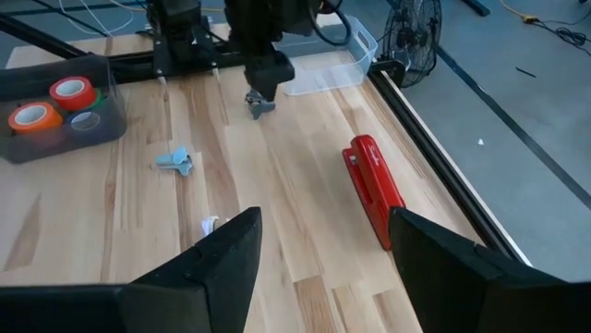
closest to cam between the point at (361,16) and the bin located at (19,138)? bin located at (19,138)
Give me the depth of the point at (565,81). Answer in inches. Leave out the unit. 83.6
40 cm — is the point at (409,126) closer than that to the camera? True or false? False
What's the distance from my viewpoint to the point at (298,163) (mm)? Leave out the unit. 495
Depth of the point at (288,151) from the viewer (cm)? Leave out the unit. 51.1
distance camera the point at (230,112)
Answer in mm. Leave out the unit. 561
